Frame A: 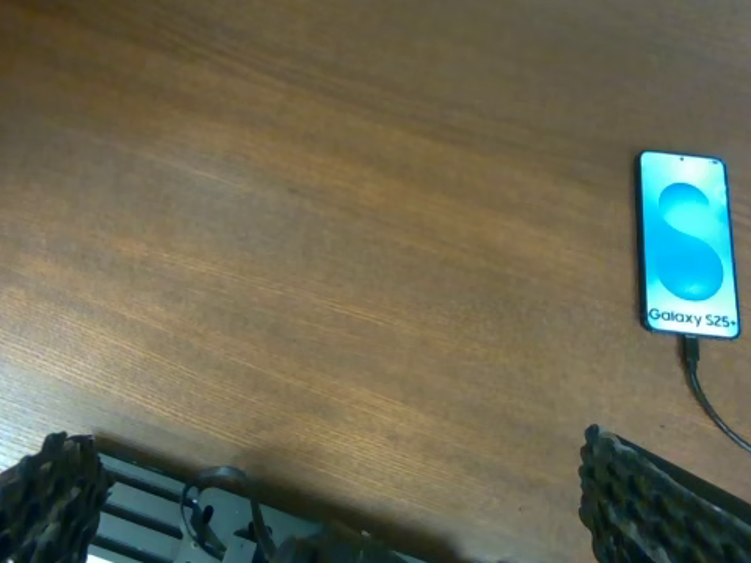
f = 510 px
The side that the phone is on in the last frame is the right.
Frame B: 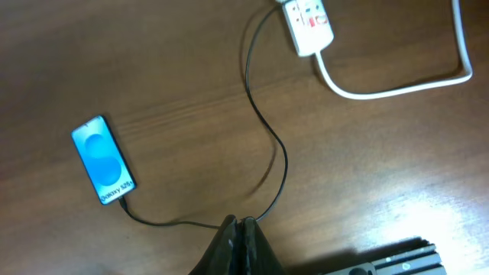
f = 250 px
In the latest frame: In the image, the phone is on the left.
